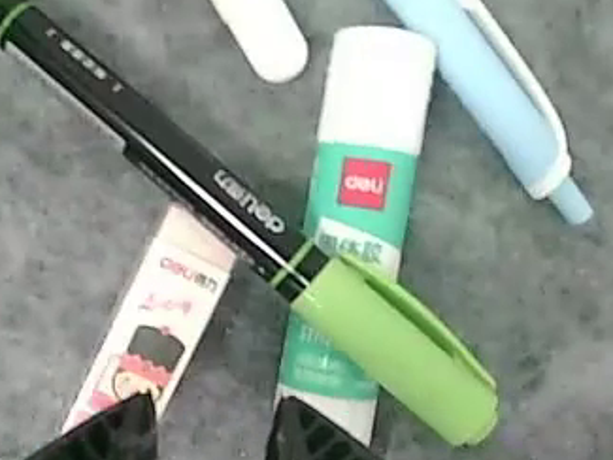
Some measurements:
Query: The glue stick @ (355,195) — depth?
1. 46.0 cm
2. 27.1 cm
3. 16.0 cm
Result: 3.
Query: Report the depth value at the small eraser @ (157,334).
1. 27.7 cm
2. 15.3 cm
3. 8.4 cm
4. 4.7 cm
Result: 2.
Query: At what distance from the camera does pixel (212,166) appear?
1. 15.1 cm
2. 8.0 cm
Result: 1.
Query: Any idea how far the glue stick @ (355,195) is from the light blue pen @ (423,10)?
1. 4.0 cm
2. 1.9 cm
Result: 1.
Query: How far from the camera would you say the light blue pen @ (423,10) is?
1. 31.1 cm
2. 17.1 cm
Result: 2.
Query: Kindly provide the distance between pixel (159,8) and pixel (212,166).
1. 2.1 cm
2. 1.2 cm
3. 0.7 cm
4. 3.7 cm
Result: 4.
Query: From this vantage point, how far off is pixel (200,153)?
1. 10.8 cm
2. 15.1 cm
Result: 2.
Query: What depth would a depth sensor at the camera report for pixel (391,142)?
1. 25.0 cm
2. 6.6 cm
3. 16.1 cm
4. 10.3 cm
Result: 3.
